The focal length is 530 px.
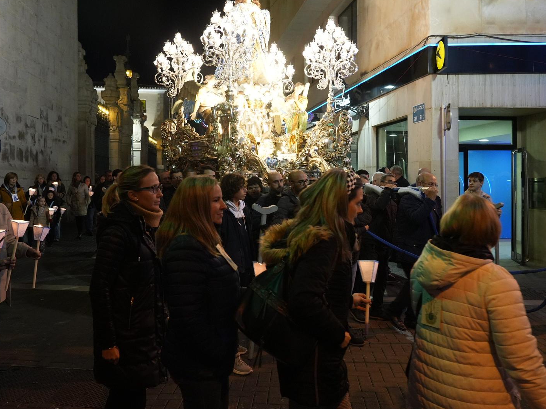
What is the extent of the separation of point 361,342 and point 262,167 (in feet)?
37.5

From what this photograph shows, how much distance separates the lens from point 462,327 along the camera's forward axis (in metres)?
2.42

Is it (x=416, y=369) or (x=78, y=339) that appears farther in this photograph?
(x=78, y=339)

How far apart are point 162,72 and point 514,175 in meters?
10.3

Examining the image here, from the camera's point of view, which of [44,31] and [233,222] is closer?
[233,222]

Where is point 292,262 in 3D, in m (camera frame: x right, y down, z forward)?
(0.09, 0.28, 2.57)

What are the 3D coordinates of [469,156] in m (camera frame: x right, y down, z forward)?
(4.86, -1.20, 13.26)

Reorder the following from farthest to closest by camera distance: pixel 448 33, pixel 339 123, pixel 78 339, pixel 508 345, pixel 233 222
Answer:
pixel 339 123, pixel 448 33, pixel 78 339, pixel 233 222, pixel 508 345

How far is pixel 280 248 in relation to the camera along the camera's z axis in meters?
2.72

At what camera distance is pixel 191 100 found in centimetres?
1770

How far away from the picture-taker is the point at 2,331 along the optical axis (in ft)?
20.3

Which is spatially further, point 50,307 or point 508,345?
point 50,307

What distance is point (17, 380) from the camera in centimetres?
469

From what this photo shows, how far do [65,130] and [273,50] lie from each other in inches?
326

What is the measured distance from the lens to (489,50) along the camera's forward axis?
1101 centimetres

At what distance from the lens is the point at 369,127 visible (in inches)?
623

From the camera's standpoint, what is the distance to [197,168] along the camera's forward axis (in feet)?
46.1

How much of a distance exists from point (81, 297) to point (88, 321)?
55.3 inches

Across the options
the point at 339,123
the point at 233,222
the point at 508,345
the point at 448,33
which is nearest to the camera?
the point at 508,345

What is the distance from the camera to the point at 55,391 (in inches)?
176

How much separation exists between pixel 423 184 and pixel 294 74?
882 inches

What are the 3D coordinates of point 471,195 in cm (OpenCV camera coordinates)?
(96, -4, 261)

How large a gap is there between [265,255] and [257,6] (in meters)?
16.3
